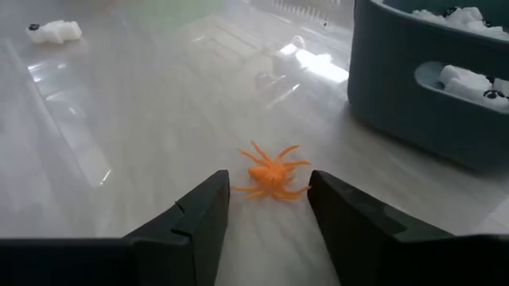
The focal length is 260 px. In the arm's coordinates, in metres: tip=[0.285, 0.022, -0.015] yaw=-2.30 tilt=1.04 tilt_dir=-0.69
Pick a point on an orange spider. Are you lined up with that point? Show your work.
Orange spider: pixel (270, 176)
Where the gripper would land, going straight down: (277, 191)
Offset right in the image ≈ -0.003 m
Offset up in the image ≈ 0.007 m
Image right, in the arm's axes = (cos(yaw), sin(yaw)) = (cos(-2.30), sin(-2.30)) = (-0.666, -0.746)
Image up, in the arm's axes = (-sin(yaw), cos(yaw)) = (0.746, -0.666)
Move = offset right · image right + offset up · image up = -0.003 · (-0.666, -0.746) + 0.007 · (0.746, -0.666) = (0.007, -0.002) m
New position = tip + move = (0.285, 0.022) + (0.007, -0.002) = (0.292, 0.020) m
Length of the move = √(0.007² + (-0.002)²) = 0.007 m
Lined up (within 0.02 m)? 0.007 < 0.02, so yes
